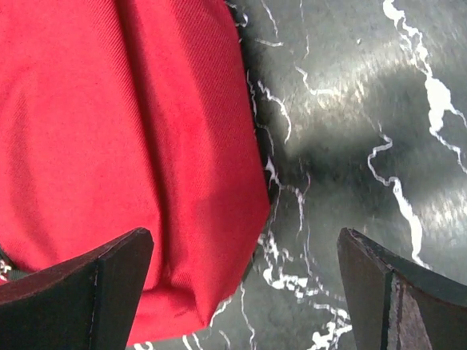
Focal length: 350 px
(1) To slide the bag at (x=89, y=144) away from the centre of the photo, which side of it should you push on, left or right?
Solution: right
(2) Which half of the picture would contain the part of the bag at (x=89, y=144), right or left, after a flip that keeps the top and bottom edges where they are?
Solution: right
